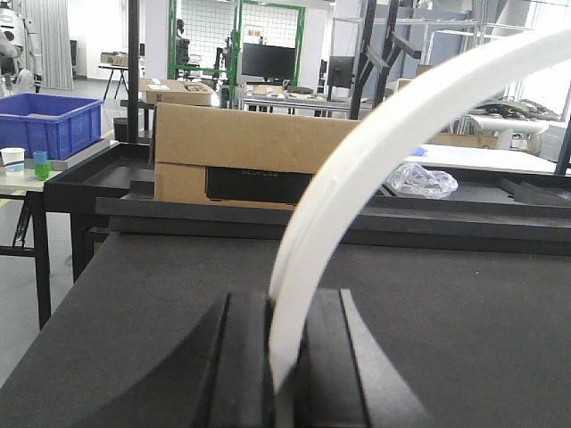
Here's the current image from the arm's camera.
measured distance the spot at [215, 313] to the white curved PVC pipe at [357, 178]: 41 mm
distance from the spot at [247, 170] to the spot at [39, 171]: 728 mm
the white curved PVC pipe at [357, 178] observed depth: 81 mm
the spot at [247, 170] depth: 977 mm
depth to the spot at [319, 160]: 982 mm
the spot at [372, 181]/the spot at [462, 404] farther from lens: the spot at [462, 404]
